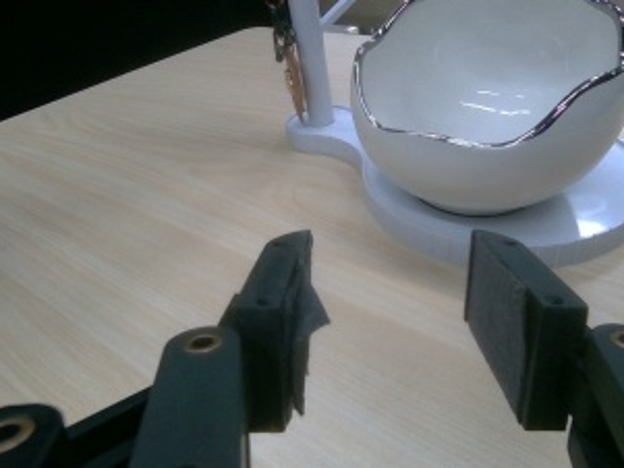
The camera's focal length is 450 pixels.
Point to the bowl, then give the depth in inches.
(492, 123), 10 inches
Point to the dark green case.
I can't tell, because I don't see any dark green case.
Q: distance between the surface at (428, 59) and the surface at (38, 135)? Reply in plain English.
Between the surface at (428, 59) and the surface at (38, 135), the distance is 15 inches.
